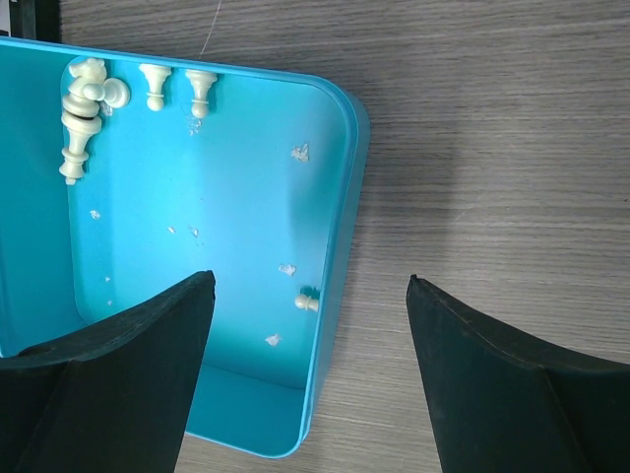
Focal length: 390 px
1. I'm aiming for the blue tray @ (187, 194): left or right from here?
left
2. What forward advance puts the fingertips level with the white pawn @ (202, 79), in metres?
0.103 m
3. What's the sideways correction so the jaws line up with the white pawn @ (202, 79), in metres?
left 0.055 m
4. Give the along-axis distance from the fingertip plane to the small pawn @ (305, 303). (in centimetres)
3.1 cm
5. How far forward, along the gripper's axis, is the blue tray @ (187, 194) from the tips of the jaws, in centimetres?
8.2 cm
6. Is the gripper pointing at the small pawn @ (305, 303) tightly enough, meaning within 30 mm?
no
